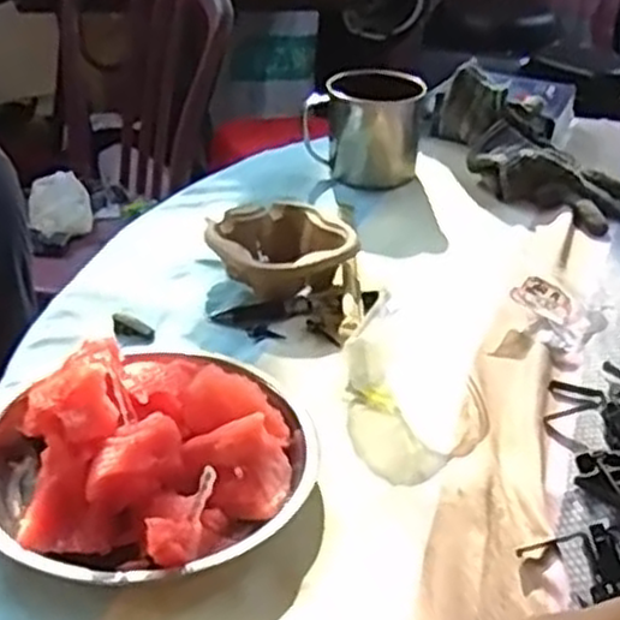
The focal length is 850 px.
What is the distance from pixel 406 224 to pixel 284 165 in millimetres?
161

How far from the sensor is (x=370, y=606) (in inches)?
16.61

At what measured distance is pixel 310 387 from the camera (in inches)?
22.45

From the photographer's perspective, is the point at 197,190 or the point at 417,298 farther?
the point at 197,190

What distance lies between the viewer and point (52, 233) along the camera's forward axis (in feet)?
5.547

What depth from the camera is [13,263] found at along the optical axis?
1.079m

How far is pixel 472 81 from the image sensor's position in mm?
920

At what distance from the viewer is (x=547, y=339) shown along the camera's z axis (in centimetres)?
62.4

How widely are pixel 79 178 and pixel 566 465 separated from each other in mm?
1456

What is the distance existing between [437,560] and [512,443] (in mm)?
110

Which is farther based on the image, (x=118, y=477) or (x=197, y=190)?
(x=197, y=190)

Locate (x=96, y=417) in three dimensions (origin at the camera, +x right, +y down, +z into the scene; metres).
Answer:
(-0.111, 0.056, 0.449)

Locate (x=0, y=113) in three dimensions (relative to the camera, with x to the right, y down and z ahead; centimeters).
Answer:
(-79.6, -50.3, 229.4)

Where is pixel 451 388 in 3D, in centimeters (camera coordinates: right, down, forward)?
(9.6, 5.4, 57.5)

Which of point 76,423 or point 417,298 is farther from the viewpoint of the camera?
point 417,298

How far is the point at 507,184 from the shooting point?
0.848 metres

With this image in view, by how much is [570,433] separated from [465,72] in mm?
498

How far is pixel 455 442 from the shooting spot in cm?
52.3

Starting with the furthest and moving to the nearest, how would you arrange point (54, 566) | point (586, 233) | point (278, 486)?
point (586, 233), point (278, 486), point (54, 566)

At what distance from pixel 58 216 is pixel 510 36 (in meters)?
1.317

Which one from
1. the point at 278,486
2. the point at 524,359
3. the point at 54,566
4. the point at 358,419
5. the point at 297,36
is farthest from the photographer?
the point at 297,36

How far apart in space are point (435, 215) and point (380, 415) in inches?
12.16

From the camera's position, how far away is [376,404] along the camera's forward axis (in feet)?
1.845
